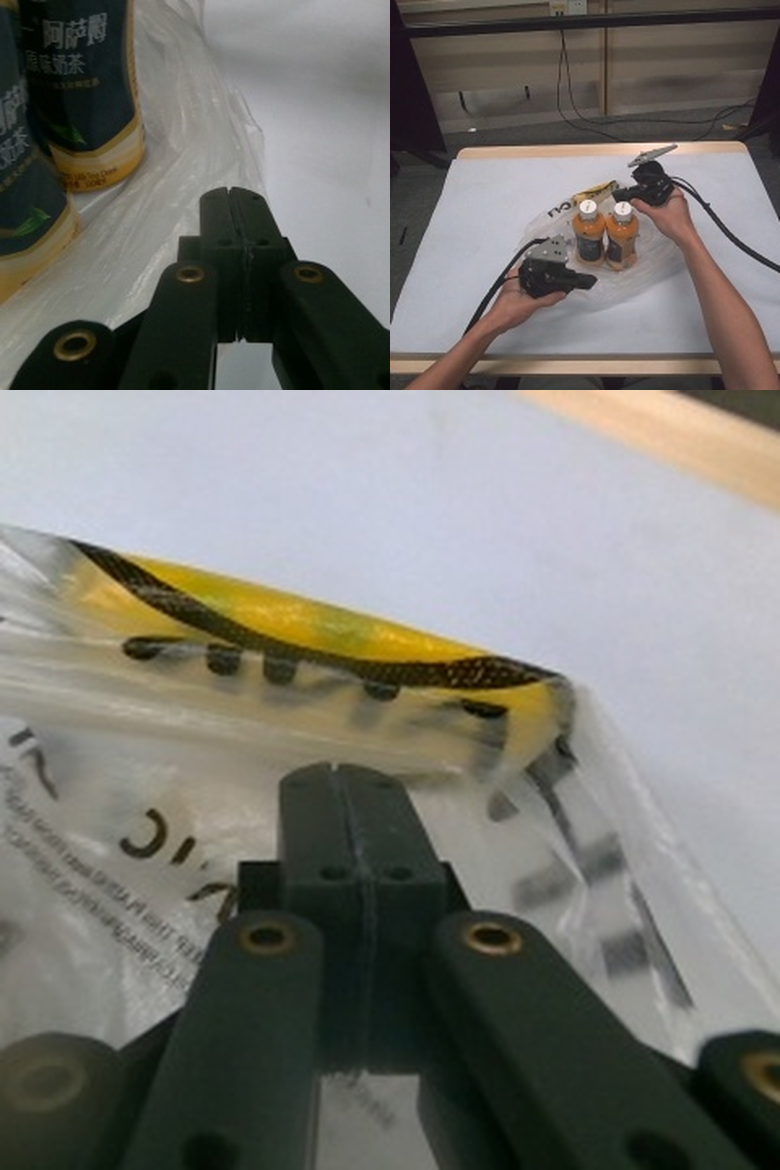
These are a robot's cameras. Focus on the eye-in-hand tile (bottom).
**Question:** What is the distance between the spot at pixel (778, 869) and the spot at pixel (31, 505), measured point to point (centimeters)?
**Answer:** 27.6 centimeters

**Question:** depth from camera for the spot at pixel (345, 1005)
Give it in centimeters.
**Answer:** 7.9 centimeters

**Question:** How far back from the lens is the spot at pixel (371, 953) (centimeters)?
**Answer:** 7.9 centimeters

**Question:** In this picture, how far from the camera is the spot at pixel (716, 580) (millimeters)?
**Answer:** 234 millimeters

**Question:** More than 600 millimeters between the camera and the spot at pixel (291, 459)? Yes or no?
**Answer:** no

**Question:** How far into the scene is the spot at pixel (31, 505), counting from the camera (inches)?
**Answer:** 10.2 inches

